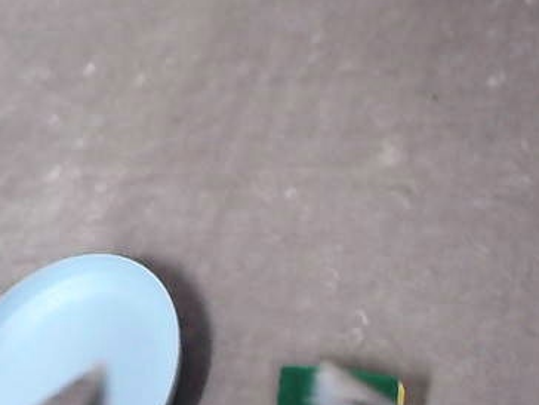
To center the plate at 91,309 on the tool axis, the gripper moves 92 mm left and 150 mm down.
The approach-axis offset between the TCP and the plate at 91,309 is 343 mm.
